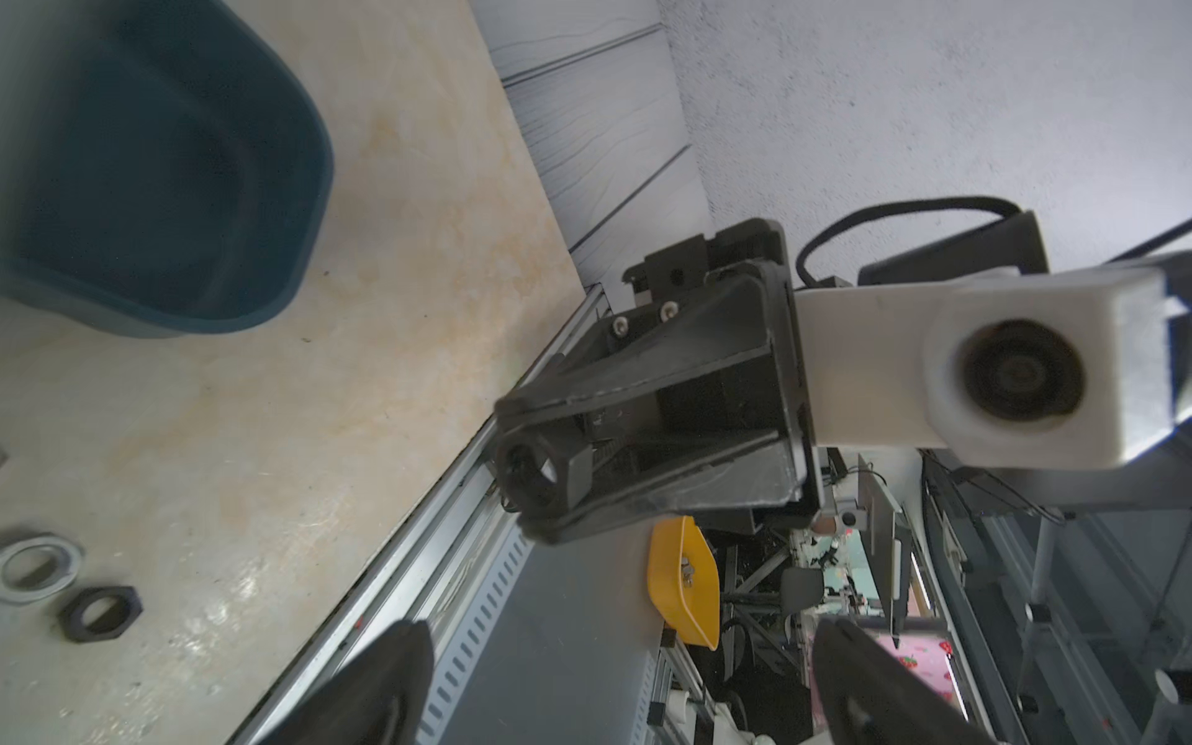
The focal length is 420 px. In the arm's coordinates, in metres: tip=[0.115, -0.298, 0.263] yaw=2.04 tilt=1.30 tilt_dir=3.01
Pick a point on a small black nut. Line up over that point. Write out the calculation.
Small black nut: pixel (126, 609)
Spot straight below the gripper: (137, 622)
Error right in the image ~ -0.008 m
Error up in the image ~ 0.005 m
Image right, in the arm's axes = (cos(yaw), sin(yaw)) = (cos(2.04), sin(2.04)) = (-0.452, 0.892)
Image up, in the arm's axes = (-sin(yaw), cos(yaw)) = (-0.892, -0.452)
Move = error right * image right + error up * image up = -0.008 * (-0.452, 0.892) + 0.005 * (-0.892, -0.452) = (-0.001, -0.009) m
New position = tip + move = (0.115, -0.298) + (-0.001, -0.009) = (0.114, -0.307) m
Distance to move = sqrt((-0.001)**2 + (-0.009)**2) = 0.009 m
Already lined up (within 0.02 m)? 0.009 < 0.02, so yes
